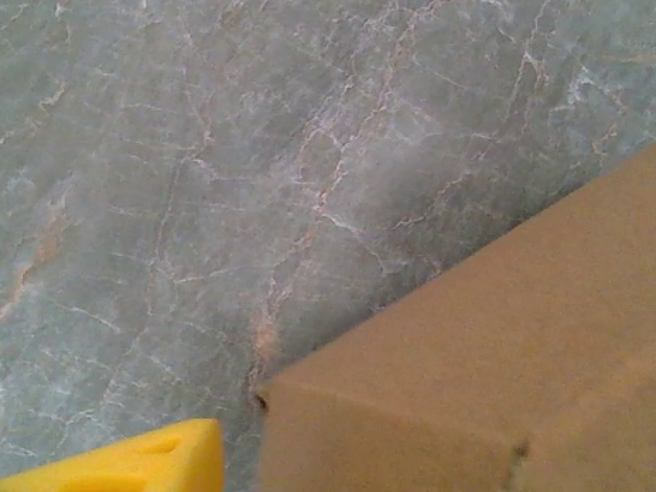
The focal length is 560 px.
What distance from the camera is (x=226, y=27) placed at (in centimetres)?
26.0

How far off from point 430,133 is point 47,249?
0.596 ft

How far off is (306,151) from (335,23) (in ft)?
0.229

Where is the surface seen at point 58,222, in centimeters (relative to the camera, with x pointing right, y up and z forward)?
(-11.4, 1.0, 23.2)

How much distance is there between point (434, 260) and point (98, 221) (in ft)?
0.495

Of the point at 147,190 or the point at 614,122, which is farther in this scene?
the point at 614,122

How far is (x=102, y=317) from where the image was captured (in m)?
0.229

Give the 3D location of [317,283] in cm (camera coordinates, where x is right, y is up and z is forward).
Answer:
(-0.5, -1.6, 24.8)

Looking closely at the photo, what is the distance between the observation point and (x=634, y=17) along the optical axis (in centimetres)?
30.5

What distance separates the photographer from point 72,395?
22.2 centimetres

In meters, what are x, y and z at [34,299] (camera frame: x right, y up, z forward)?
(-0.121, -0.022, 0.225)

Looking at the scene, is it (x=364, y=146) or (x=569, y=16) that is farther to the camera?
(x=569, y=16)

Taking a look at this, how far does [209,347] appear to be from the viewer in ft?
0.771

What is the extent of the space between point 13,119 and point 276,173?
0.117 m

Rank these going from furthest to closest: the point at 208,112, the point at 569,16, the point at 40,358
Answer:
the point at 569,16 > the point at 208,112 > the point at 40,358

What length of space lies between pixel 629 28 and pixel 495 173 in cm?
12.2

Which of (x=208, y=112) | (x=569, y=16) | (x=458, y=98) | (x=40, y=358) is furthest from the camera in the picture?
(x=569, y=16)

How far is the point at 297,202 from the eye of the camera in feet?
0.828

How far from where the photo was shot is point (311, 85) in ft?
0.864

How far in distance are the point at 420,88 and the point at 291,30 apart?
69mm

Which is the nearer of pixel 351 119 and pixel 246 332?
pixel 246 332

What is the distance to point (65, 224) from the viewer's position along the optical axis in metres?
0.232

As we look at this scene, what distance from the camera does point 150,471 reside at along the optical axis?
77 millimetres
